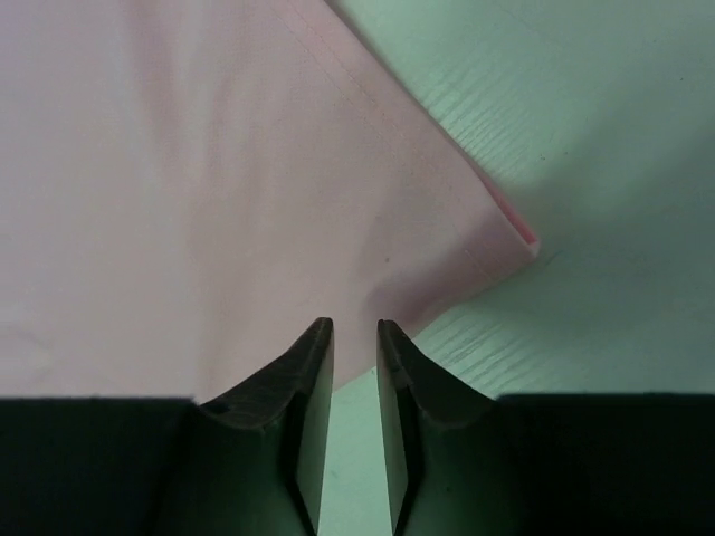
(1) How far are the pincers' tips from the pink cloth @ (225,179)? Answer in mm. Roughly is fine.
Solution: 82 millimeters.
